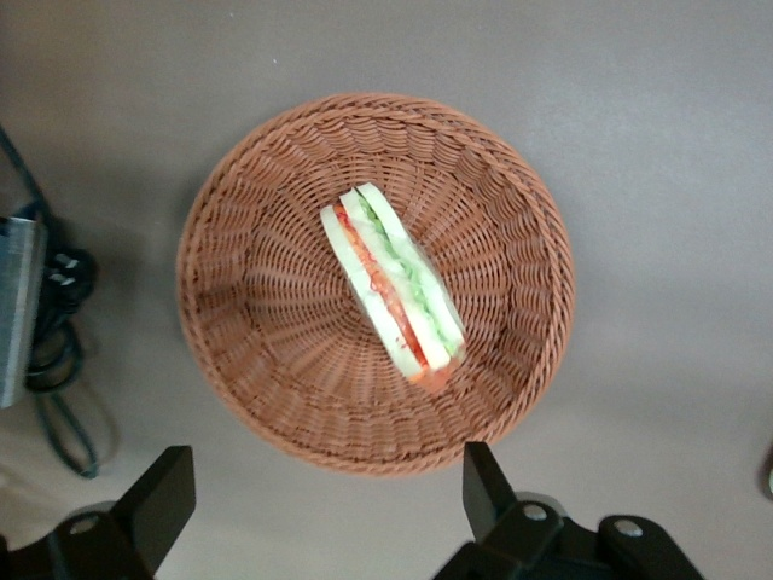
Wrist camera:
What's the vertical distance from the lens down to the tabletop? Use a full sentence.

The lens's height over the tabletop is 382 mm.

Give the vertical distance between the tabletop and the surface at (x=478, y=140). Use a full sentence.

Relative to the tabletop, the height of the surface at (x=478, y=140) is 53 mm.

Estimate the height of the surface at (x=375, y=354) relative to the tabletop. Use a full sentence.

Relative to the tabletop, the height of the surface at (x=375, y=354) is 16 mm.

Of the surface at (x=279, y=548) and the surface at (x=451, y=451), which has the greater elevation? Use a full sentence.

The one that's higher is the surface at (x=451, y=451).

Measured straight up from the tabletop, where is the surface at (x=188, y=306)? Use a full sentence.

Measured up from the tabletop, the surface at (x=188, y=306) is at 54 mm.

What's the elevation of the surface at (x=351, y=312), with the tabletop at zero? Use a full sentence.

Relative to the tabletop, the height of the surface at (x=351, y=312) is 17 mm.

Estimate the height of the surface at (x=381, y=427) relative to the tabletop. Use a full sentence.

Relative to the tabletop, the height of the surface at (x=381, y=427) is 25 mm.

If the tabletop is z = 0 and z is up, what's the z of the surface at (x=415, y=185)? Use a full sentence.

Measured up from the tabletop, the surface at (x=415, y=185) is at 16 mm.

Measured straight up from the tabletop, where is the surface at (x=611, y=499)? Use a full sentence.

Relative to the tabletop, the height of the surface at (x=611, y=499) is 0 mm.

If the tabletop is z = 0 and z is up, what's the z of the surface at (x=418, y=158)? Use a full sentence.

Measured up from the tabletop, the surface at (x=418, y=158) is at 16 mm.

